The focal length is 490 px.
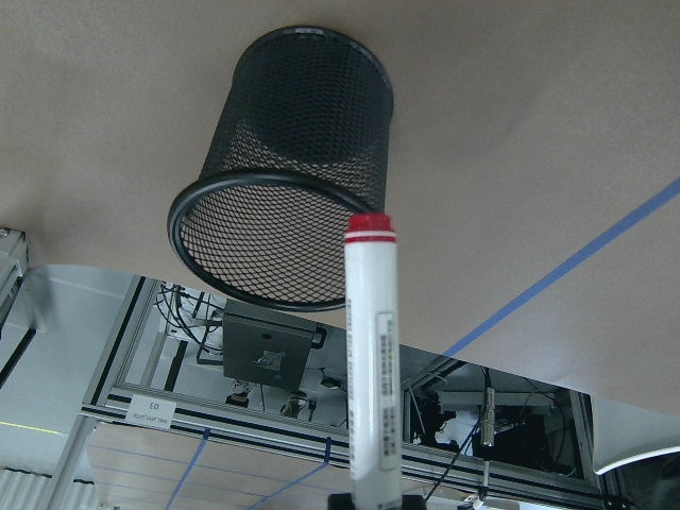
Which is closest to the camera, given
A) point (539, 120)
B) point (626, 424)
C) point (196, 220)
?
point (196, 220)

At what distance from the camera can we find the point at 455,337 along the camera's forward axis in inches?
18.74

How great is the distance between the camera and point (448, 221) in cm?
34.0

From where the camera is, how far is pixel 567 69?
239mm

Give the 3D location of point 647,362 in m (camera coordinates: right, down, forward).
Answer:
(0.299, 0.103, 0.477)

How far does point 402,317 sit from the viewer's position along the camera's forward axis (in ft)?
1.498

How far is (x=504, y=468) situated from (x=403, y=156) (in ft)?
3.612

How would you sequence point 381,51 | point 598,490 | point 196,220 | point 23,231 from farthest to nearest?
point 598,490
point 23,231
point 381,51
point 196,220

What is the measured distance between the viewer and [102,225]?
39.1 cm

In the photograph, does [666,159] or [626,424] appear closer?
[666,159]

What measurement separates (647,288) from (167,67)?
14.56 inches

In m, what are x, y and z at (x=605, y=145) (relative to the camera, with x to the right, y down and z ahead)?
(0.147, -0.062, 0.273)

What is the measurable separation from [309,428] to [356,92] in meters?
0.950

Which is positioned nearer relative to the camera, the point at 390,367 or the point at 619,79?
the point at 390,367

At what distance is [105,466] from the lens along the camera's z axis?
1348 millimetres

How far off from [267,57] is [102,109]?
0.123 m

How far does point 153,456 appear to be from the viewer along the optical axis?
1.165 meters

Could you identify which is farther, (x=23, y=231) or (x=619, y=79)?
(x=23, y=231)

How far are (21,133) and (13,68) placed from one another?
53mm

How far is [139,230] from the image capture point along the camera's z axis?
0.389 meters

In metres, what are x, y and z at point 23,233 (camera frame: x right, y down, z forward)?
(-0.262, -0.020, 0.407)

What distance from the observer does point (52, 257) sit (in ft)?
1.434

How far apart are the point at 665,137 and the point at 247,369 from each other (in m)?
1.855
